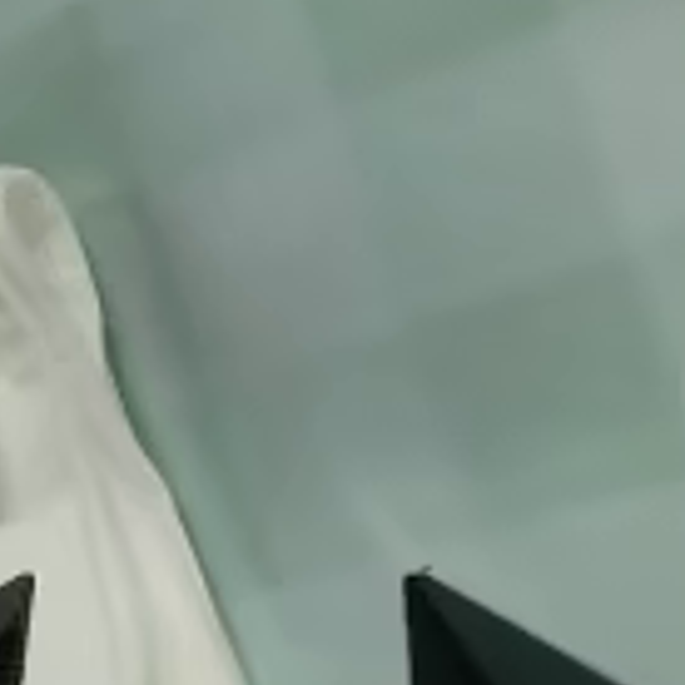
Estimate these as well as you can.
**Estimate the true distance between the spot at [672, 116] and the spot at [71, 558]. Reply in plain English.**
Straight-line distance, the spot at [672, 116] to the spot at [71, 558]: 0.144 m.

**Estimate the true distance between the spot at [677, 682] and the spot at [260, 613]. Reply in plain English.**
Straight-line distance, the spot at [677, 682] to the spot at [260, 613]: 0.077 m.

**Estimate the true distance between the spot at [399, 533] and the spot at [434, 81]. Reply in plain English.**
Straight-line distance, the spot at [399, 533] to the spot at [434, 81]: 0.082 m.

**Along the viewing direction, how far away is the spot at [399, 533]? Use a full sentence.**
From where the picture was taken, the spot at [399, 533] is about 0.215 m away.

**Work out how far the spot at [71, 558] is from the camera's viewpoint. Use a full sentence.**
From the lens, the spot at [71, 558] is about 0.235 m away.

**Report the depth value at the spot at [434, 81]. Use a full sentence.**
The spot at [434, 81] appears at a camera distance of 0.205 m.

